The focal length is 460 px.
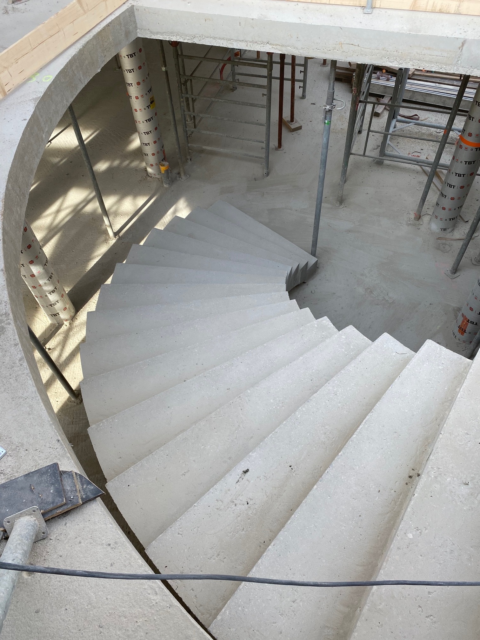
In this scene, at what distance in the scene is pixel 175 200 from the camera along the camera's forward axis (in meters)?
8.82

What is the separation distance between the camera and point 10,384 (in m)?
2.67

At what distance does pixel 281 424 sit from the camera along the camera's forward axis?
11.0ft

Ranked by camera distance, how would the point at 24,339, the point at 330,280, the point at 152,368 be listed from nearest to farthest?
the point at 24,339 < the point at 152,368 < the point at 330,280

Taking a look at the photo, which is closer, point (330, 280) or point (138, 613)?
point (138, 613)

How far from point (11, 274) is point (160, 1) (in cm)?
419

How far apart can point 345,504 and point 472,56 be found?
471 cm

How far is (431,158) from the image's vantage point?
9281 millimetres

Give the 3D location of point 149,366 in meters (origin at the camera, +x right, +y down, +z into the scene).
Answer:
(-0.90, 0.47, 4.56)

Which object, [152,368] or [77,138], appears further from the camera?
[77,138]

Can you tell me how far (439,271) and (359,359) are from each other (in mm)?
4407

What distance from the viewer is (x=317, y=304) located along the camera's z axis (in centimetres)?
729

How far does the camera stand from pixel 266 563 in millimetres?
2543

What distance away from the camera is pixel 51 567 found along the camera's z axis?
2.05 metres

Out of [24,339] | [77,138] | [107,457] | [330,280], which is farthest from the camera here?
[330,280]

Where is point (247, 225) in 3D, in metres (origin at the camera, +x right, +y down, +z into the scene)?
(0.13, -1.59, 7.69)

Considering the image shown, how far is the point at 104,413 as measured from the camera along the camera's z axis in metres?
4.28

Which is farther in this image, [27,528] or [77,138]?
[77,138]

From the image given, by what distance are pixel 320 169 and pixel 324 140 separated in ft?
2.27

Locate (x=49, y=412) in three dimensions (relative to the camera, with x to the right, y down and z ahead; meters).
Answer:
(-1.10, 0.53, 2.63)

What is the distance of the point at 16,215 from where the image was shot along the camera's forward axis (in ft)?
12.0

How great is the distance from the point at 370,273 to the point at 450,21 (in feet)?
11.8

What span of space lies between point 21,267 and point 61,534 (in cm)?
470
